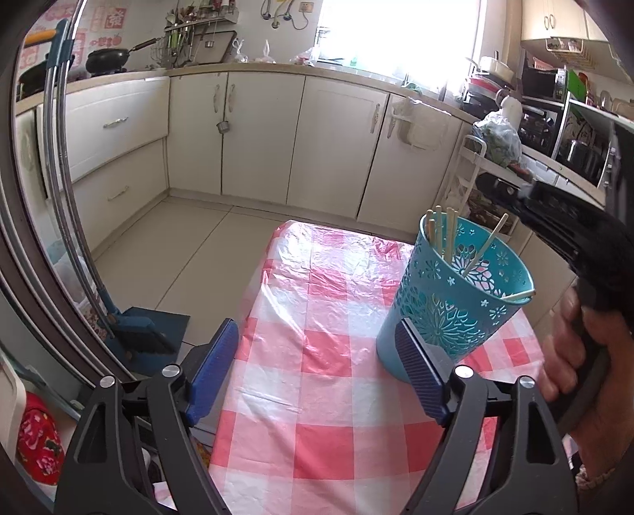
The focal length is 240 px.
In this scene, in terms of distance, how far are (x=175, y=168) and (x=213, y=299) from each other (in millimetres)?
853

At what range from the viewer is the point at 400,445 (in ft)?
0.582

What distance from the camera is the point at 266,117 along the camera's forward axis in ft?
3.191

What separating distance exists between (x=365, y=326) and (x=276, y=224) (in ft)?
3.321

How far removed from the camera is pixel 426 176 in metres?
1.045

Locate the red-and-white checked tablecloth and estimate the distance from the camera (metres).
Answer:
(317, 396), 0.214 metres

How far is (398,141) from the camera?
96.8 centimetres

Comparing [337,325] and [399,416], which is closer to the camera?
[399,416]

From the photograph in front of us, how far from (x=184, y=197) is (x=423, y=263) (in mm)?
1445

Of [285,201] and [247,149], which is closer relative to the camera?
[247,149]

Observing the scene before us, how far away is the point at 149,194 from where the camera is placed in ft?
3.522

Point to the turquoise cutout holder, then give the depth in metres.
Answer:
(456, 300), 0.156 metres

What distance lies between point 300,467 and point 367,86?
3.836ft

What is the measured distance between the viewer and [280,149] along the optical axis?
1.066m

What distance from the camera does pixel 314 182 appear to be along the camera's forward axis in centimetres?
115.6

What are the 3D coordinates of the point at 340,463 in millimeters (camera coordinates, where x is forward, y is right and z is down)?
(160, 23, 184)

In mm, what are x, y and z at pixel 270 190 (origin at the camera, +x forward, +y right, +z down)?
(1210, -228, -343)

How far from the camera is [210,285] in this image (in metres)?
0.857

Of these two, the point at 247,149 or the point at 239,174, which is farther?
the point at 239,174
